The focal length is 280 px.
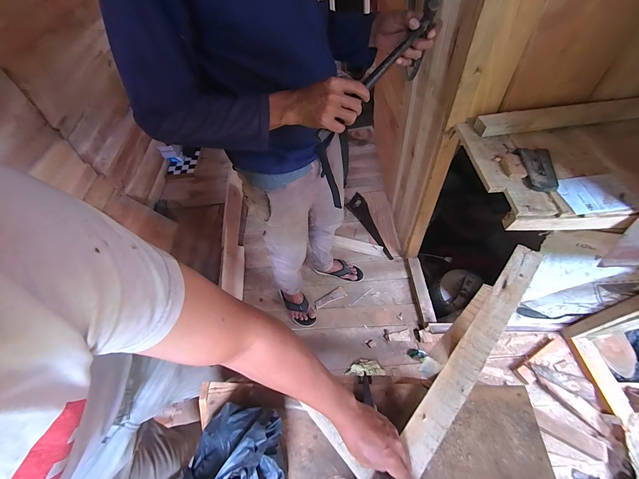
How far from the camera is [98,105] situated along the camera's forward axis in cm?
150.4

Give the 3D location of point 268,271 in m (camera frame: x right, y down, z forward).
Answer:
(-0.279, 0.174, 1.508)

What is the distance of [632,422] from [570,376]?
0.186 m

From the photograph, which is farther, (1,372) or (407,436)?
(407,436)

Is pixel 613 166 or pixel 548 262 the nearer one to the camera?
pixel 613 166

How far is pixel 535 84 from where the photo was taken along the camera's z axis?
748mm

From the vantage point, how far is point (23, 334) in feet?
0.474

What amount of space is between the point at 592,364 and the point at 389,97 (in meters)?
1.459

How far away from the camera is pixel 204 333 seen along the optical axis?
10.05 inches

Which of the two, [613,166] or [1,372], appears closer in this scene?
[1,372]

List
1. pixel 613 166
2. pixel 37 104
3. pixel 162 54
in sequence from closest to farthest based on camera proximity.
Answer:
pixel 162 54 < pixel 613 166 < pixel 37 104

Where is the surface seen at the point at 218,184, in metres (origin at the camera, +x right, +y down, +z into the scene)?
(-0.742, -0.404, 2.035)

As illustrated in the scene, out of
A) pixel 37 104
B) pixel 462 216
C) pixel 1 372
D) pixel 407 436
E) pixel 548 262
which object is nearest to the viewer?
pixel 1 372

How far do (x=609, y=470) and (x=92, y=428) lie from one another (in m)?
1.471

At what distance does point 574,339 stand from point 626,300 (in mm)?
353

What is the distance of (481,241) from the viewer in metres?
1.490

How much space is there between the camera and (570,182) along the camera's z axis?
0.664 metres

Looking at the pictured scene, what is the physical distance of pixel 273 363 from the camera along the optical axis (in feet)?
1.092

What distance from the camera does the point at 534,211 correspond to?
0.634 meters

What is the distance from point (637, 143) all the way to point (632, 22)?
0.280m

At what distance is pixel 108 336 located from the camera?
19.2 centimetres

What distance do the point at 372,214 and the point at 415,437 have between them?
4.277ft

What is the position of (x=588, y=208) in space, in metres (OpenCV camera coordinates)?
(0.604, -0.070, 0.621)
